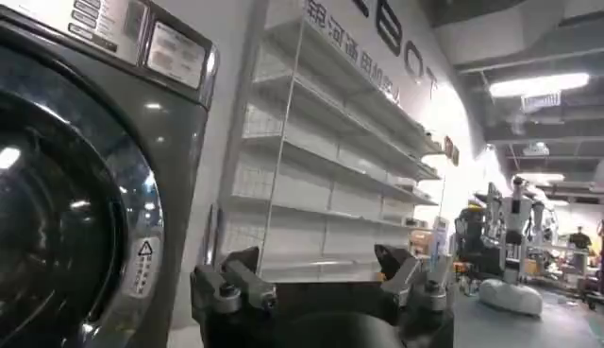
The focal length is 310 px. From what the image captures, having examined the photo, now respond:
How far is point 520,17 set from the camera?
2555 millimetres

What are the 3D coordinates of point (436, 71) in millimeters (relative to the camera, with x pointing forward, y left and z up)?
(3081, -1332, 1077)

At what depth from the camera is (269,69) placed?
154.4cm

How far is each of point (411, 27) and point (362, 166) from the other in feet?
4.552

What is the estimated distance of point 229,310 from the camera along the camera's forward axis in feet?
0.407

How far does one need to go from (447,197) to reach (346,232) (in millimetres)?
1816

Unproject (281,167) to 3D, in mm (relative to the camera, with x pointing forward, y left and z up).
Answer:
(1661, 121, 58)

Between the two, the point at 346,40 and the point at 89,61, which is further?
the point at 346,40

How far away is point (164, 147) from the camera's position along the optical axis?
0.519m

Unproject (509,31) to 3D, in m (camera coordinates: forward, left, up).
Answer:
(2.725, -1.838, 1.313)

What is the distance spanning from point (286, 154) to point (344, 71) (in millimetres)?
596

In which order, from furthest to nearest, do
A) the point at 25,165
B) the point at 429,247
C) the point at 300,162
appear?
the point at 429,247, the point at 300,162, the point at 25,165

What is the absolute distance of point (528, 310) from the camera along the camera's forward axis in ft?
7.846

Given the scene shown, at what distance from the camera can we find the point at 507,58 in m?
3.033

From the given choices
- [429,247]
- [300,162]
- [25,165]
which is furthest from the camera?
[429,247]

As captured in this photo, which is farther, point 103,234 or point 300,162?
point 300,162

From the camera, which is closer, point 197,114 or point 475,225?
point 197,114

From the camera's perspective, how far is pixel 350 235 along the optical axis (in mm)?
2202

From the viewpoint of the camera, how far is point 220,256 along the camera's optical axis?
4.653ft

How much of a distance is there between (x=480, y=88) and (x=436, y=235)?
1950 millimetres

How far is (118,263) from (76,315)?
0.095 meters

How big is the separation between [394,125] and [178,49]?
201.5 cm

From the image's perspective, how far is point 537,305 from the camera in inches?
94.72
